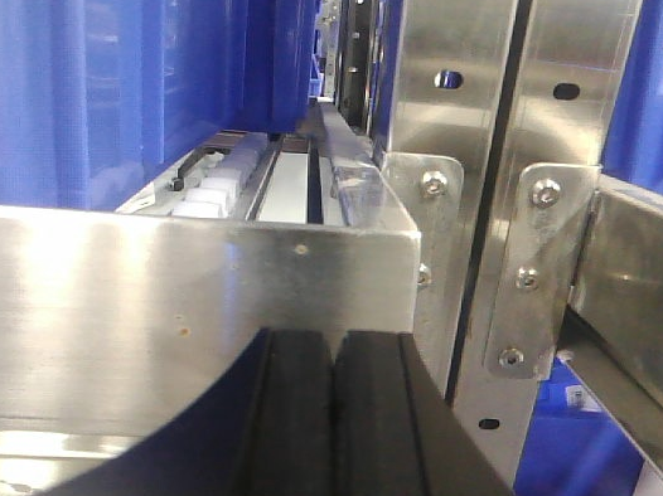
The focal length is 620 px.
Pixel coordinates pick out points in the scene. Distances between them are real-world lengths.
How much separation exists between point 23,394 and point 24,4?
120 millimetres

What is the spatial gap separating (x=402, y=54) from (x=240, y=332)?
0.535 ft

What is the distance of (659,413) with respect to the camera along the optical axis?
0.300m

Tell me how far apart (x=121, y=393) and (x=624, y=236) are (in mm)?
233

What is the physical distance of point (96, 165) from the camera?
234mm

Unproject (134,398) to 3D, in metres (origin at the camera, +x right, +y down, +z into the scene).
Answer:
(-0.062, 0.047, 0.196)

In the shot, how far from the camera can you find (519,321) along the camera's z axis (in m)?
0.342

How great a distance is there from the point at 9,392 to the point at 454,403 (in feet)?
0.928

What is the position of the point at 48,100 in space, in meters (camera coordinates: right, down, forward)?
(-0.092, -0.048, 0.201)

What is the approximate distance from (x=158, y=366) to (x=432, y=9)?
0.641 feet

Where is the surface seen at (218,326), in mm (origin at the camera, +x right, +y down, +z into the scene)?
(-34, 24, 187)

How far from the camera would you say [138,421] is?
193 millimetres

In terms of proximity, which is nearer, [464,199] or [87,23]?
[87,23]

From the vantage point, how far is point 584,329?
35.2 cm

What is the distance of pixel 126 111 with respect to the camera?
0.873ft

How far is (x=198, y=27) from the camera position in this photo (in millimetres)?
395

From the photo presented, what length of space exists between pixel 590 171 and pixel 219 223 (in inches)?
8.07

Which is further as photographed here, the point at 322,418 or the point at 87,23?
the point at 87,23

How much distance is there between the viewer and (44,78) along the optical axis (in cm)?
19.7

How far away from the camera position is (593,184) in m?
0.311

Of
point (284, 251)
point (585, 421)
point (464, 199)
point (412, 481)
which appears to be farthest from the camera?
point (585, 421)

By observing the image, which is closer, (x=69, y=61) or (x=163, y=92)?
(x=69, y=61)

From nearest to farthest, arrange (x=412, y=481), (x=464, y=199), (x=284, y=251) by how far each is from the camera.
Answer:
(x=412, y=481) → (x=284, y=251) → (x=464, y=199)
